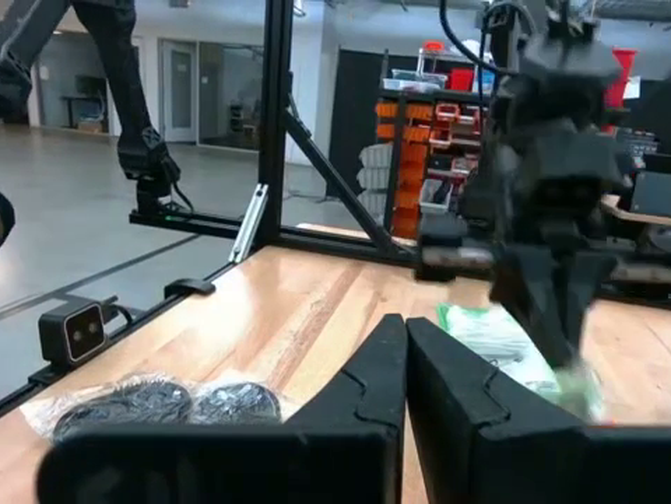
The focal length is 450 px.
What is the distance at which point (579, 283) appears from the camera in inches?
11.06

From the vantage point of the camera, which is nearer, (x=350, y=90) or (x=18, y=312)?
(x=18, y=312)

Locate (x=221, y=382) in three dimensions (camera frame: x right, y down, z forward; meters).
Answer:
(-0.102, 0.118, 0.412)

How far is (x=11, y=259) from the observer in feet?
9.695

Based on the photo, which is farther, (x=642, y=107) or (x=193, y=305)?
(x=642, y=107)

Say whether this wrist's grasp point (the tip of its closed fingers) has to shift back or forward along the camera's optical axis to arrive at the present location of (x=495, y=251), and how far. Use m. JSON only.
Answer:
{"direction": "forward", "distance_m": 0.196}

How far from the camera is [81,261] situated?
9.926 feet

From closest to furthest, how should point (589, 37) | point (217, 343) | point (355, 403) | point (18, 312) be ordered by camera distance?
point (355, 403)
point (589, 37)
point (217, 343)
point (18, 312)

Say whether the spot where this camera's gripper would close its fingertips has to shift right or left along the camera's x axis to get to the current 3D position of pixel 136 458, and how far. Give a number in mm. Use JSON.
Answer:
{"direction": "left", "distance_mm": 31}

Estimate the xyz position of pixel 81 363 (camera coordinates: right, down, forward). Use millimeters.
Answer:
(-233, 102, 425)

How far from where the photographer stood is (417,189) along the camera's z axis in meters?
2.755

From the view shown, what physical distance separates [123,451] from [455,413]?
0.045m

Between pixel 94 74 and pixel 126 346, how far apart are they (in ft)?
17.033

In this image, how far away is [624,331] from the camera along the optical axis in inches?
23.65

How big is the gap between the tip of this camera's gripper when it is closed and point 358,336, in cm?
42.4

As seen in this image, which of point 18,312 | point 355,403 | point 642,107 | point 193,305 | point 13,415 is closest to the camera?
point 355,403

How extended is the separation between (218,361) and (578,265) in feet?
1.088

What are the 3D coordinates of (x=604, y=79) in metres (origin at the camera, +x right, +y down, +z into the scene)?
(0.175, -0.112, 0.285)

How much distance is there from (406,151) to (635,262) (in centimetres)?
253.9

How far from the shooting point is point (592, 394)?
0.829 ft

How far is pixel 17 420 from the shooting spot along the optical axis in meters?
0.344

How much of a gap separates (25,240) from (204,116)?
210.7 cm

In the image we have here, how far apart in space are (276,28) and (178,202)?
40.6 cm

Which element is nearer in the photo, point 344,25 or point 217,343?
point 217,343

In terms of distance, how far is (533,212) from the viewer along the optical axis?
301mm

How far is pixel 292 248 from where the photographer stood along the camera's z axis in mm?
839

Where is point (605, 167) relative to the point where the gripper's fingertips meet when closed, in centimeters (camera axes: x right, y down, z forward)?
(14.8, -7.0, 15.7)
